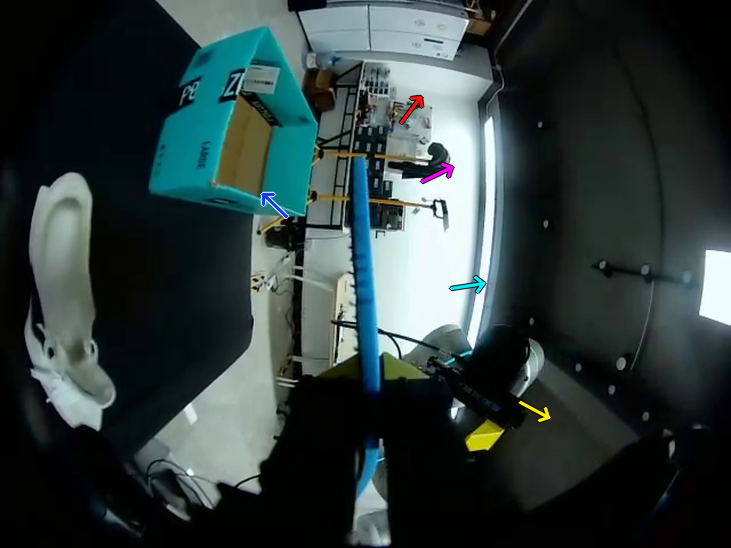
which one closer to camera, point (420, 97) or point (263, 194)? Point (263, 194).
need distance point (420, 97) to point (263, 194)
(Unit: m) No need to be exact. 3.5 metres.
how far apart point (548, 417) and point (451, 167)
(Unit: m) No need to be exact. 3.6 metres.
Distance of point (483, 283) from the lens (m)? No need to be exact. 2.9 metres.
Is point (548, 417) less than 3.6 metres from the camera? Yes.
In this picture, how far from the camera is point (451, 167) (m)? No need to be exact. 3.0 metres.
